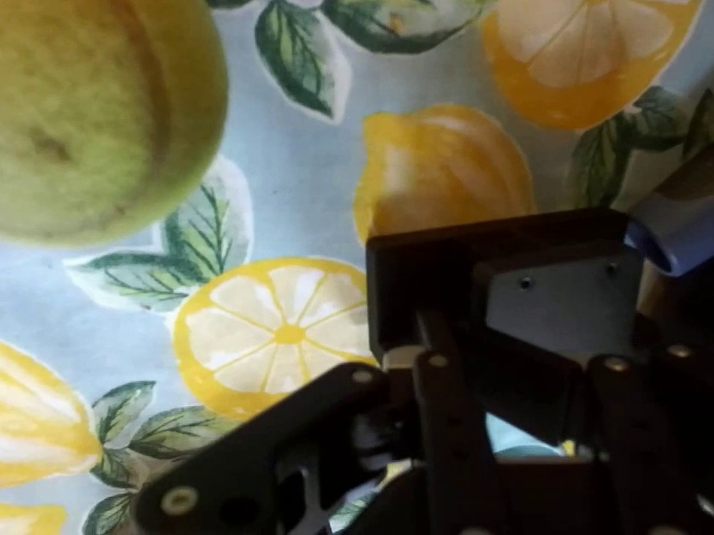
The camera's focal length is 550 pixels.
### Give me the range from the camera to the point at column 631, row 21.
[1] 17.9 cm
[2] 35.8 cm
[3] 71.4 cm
[1]

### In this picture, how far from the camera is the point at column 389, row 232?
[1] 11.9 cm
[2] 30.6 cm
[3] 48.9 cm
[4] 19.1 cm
[4]

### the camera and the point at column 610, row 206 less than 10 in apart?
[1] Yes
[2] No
[1]

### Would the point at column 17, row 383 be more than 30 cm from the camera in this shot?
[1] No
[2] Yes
[1]

